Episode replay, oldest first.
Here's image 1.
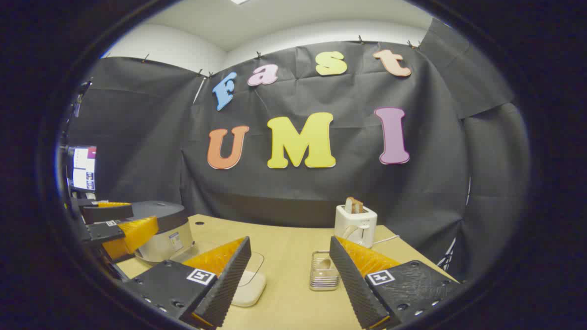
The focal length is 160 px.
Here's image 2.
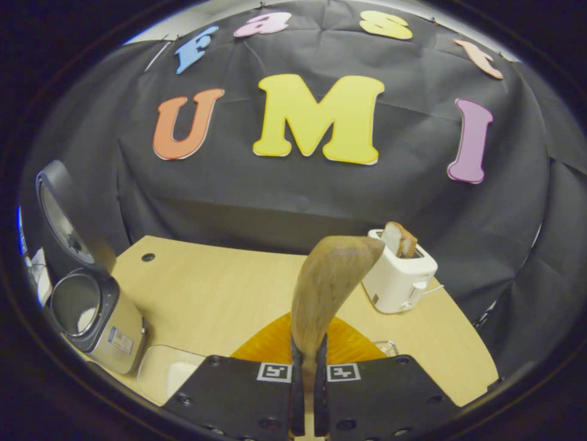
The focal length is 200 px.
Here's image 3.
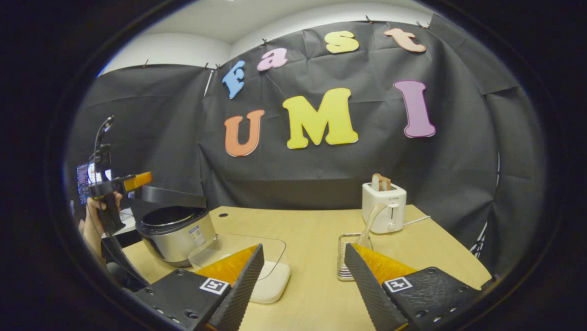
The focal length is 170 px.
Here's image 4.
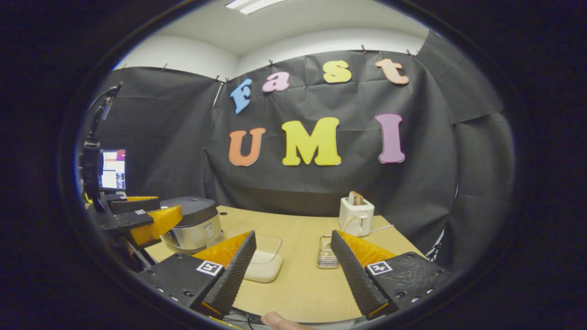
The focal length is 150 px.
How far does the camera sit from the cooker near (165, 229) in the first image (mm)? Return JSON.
{"estimate_mm": 289}
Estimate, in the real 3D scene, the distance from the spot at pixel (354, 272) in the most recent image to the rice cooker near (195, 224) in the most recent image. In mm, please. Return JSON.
{"estimate_mm": 485}
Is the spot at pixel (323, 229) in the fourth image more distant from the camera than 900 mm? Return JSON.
{"estimate": false}
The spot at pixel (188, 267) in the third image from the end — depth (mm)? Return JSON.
{"estimate_mm": 549}
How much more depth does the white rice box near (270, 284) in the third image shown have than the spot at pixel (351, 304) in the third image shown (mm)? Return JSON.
{"estimate_mm": 60}
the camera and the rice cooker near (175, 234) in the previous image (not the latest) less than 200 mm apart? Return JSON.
{"estimate": false}
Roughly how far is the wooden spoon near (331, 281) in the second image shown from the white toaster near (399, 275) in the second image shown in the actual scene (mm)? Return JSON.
{"estimate_mm": 350}
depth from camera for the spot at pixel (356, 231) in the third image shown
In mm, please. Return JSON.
{"estimate_mm": 512}
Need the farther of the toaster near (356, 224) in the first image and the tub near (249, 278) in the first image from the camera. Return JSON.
{"estimate": "toaster"}
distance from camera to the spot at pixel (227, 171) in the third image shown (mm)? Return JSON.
{"estimate_mm": 1006}
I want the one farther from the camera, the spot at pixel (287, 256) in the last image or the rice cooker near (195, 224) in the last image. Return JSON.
{"estimate": "spot at pixel (287, 256) in the last image"}
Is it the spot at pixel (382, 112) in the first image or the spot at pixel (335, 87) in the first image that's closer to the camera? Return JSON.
{"estimate": "spot at pixel (382, 112) in the first image"}
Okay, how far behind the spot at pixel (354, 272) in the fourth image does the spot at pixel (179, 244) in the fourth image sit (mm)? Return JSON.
{"estimate_mm": 279}
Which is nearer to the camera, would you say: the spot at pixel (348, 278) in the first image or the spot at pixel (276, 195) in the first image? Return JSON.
{"estimate": "spot at pixel (348, 278) in the first image"}
